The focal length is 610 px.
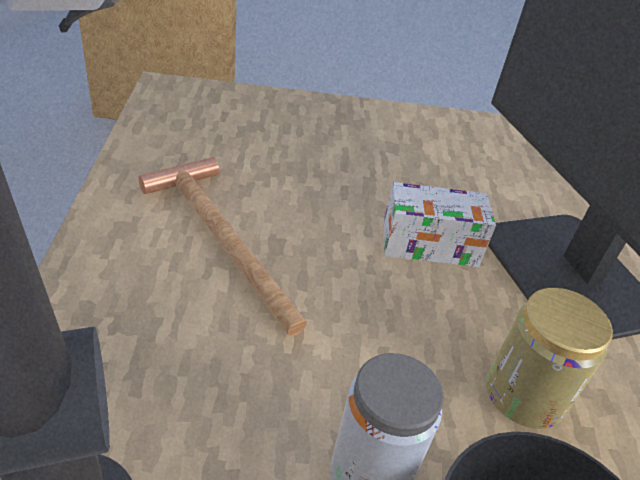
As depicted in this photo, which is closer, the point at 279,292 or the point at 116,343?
the point at 116,343

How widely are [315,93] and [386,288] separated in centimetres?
49.1

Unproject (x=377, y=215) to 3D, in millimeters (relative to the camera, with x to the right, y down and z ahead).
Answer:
(82, -35, 866)

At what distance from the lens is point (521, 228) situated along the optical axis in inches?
34.09

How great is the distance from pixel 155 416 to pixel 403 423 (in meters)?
0.263

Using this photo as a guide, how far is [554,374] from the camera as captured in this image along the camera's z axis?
0.567 metres

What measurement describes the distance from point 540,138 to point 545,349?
37.3 centimetres

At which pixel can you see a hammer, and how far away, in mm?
(225, 235), 762 mm

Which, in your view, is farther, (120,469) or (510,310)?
(510,310)

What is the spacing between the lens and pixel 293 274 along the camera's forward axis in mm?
758

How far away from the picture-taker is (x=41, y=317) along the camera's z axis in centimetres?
28.2

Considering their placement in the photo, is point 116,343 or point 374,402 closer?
point 374,402

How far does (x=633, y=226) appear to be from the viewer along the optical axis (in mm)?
697

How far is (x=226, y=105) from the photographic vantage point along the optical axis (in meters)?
1.044

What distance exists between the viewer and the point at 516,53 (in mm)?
860

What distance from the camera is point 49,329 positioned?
298 mm

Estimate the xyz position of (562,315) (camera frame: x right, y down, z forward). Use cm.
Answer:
(23.0, 7.2, 57.7)

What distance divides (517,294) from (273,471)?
0.393 metres
